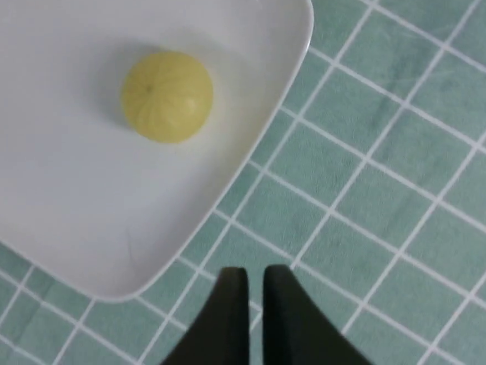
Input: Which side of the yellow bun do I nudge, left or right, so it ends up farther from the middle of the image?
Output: right
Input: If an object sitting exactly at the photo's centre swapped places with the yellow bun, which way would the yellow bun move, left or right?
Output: right
